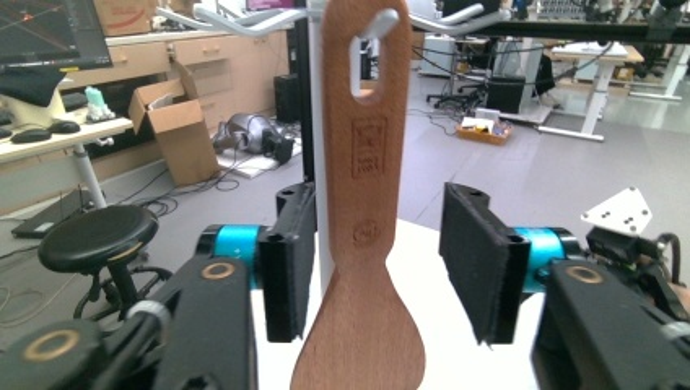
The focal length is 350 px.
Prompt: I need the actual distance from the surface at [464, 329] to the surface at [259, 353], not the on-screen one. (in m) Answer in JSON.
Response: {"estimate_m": 0.29}

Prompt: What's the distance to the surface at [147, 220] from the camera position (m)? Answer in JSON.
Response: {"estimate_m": 1.12}

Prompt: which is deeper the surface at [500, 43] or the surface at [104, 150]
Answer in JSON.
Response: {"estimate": "surface at [500, 43]"}

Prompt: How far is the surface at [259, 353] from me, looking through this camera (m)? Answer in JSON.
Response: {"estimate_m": 0.48}

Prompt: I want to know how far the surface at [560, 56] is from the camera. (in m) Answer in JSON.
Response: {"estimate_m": 2.78}

